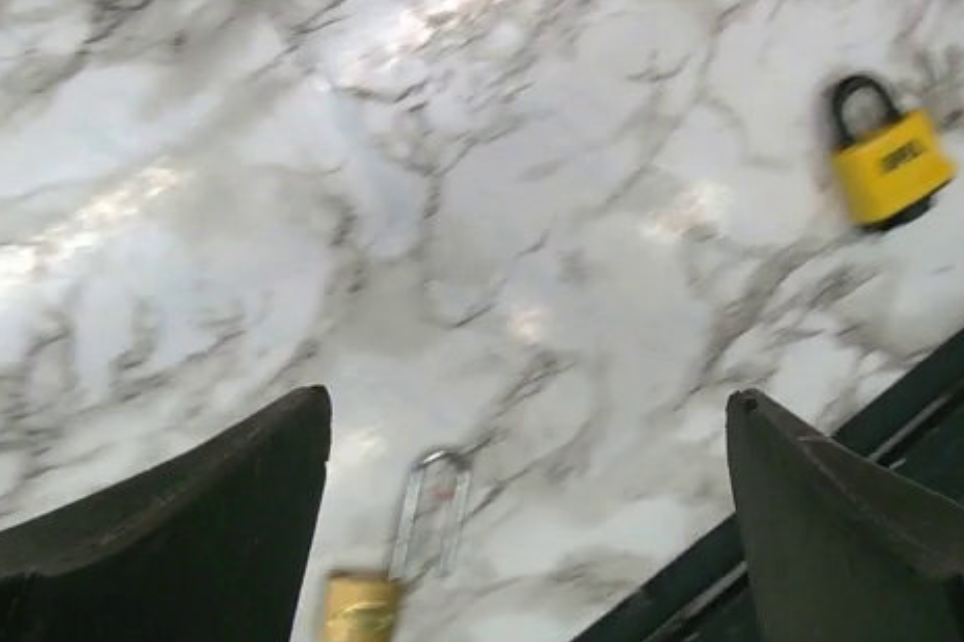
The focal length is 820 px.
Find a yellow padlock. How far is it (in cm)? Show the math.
Pixel: (892, 169)
Endpoints: (846, 77), (916, 217)
Size in pixels = sqrt((916 - 846)^2 + (217 - 77)^2) = 157 px
Physical size: about 7.0 cm
Depth = focal length * physical size / size in pixels = 820 * 7.0 / 157 = 36.6 cm
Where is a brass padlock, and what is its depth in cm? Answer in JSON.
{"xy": [364, 605], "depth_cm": 31.1}
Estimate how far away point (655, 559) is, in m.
0.367
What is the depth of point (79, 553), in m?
0.078
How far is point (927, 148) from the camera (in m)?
0.362
